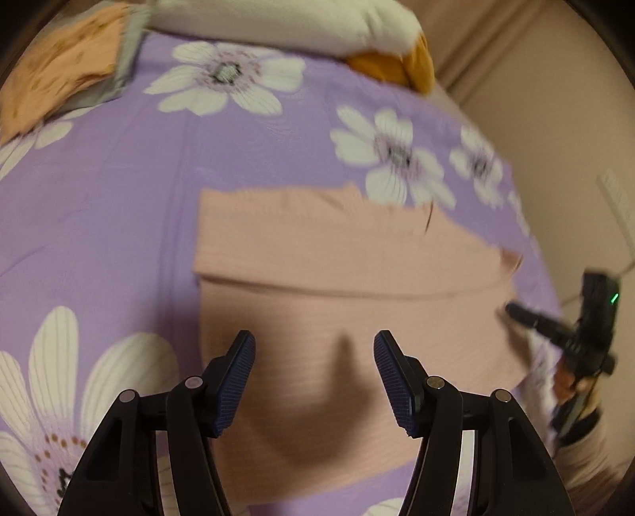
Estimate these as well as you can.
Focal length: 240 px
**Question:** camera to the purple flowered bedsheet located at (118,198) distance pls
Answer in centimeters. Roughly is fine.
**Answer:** Approx. 15 centimeters.

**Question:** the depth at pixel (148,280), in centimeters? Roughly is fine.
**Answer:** Approx. 14 centimeters.

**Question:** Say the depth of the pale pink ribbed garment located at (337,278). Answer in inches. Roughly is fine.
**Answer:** Approx. 7 inches.

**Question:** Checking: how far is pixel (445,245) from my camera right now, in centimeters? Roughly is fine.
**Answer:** Approx. 27 centimeters.

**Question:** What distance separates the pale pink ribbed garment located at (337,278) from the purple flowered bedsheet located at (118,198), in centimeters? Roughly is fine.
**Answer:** Approx. 20 centimeters.

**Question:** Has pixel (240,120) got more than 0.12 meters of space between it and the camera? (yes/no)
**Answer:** Yes.

